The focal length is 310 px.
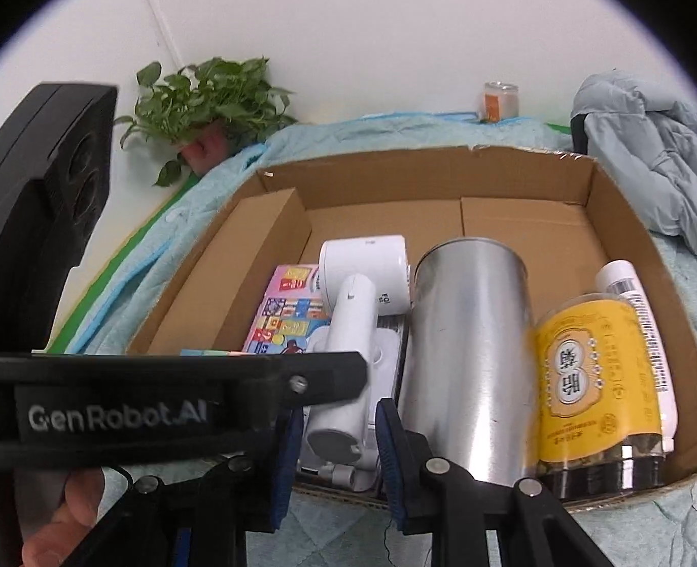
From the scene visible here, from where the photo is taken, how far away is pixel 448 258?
191 millimetres

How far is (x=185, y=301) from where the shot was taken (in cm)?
26.1

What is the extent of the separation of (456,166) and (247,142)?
682 mm

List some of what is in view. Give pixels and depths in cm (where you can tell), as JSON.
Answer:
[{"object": "dryer handle", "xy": [336, 436], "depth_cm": 12.0}, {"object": "white tube", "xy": [653, 344]}]

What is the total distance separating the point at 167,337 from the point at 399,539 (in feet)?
0.795

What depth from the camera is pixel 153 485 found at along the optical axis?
0.191ft

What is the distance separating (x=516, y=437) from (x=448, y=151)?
0.317 meters

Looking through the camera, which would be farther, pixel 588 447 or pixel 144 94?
pixel 144 94

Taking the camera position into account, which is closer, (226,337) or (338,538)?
(338,538)

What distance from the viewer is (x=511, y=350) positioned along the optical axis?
14.7 centimetres

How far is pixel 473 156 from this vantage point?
1.082 feet

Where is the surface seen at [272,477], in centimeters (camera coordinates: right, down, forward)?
(-2.0, 5.0, 6.9)

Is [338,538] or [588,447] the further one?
[338,538]

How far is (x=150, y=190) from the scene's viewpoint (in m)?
0.741

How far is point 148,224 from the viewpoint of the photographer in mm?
694

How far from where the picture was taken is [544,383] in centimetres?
14.0

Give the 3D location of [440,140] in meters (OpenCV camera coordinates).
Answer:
(0.185, -0.294, 0.570)
